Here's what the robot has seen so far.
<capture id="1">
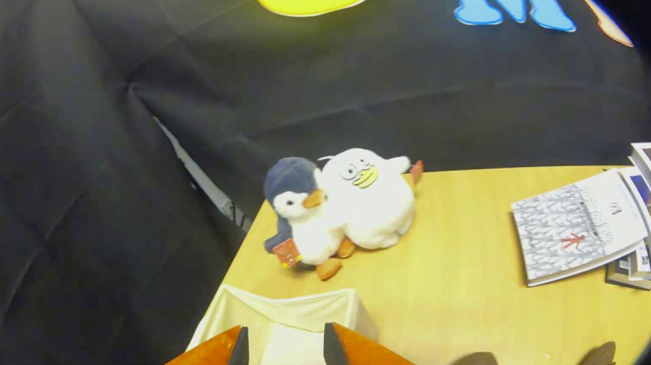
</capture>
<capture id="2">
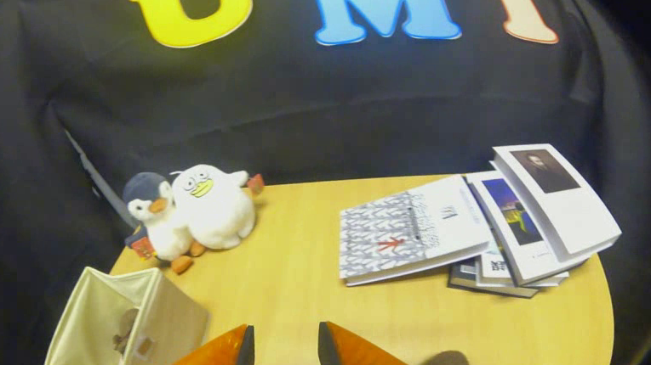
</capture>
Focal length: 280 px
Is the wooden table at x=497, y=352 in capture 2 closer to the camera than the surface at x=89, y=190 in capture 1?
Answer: Yes
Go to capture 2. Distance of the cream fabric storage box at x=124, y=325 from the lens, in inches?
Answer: 13.8 inches
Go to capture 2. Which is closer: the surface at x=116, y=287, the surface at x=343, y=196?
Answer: The surface at x=116, y=287
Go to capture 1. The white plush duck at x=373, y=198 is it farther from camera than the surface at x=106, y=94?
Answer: No
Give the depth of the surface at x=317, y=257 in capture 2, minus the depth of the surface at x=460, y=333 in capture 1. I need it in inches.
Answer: 7.2 inches
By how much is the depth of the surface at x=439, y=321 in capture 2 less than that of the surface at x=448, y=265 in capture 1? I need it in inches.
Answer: 2.8 inches
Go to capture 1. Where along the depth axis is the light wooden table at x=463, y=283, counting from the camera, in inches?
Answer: 15.2 inches
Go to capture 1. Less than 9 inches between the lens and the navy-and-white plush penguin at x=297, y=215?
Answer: No
